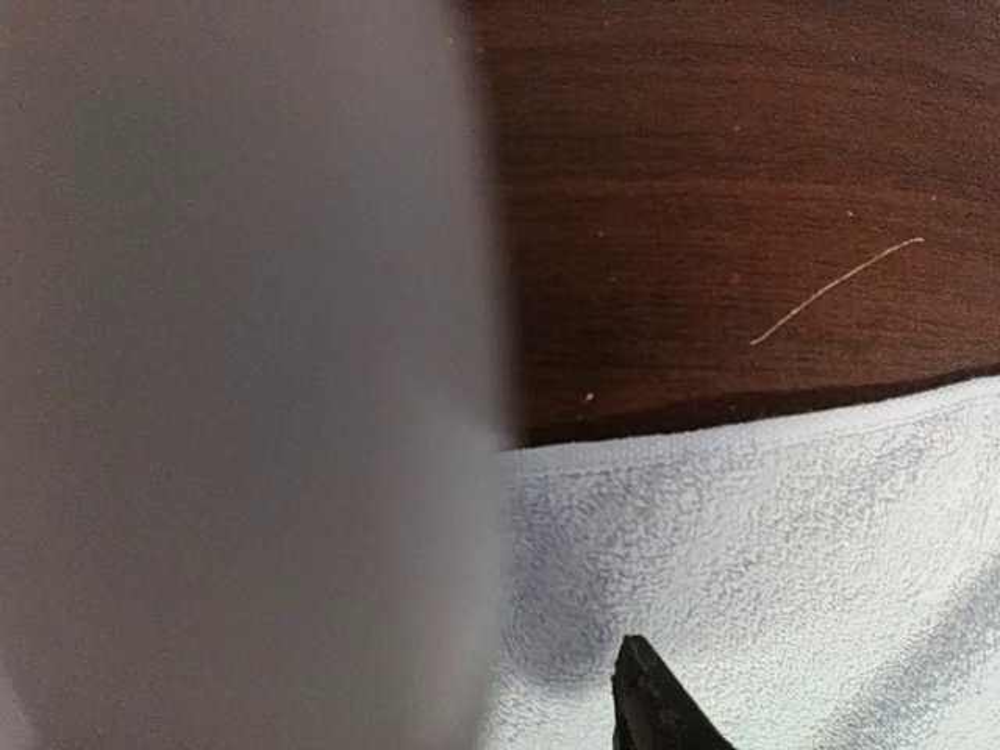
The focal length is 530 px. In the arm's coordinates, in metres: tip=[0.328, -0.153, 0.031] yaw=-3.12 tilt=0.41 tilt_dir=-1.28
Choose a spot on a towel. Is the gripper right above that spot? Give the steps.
Towel: pixel (803, 561)
Spot straight below the gripper: (529, 616)
Gap right in the image ≈ 0.065 m
Gap up in the image ≈ 0.014 m
Image right, in the arm's axes = (cos(yaw), sin(yaw)) = (cos(-3.12), sin(-3.12)) = (-1.000, -0.022)
Image up, in the arm's axes = (-sin(yaw), cos(yaw)) = (0.022, -1.000)
Move = gap right × image right + gap up × image up = 0.065 × (-1.000, -0.022) + 0.014 × (0.022, -1.000) = (-0.065, -0.015) m
Target = tip + move = (0.328, -0.153) + (-0.065, -0.015) = (0.263, -0.168) m
Length of the move = √((-0.065)² + (-0.015)²) = 0.067 m
Lined up (within 0.02 m)? 0.067 ≥ 0.02, so no
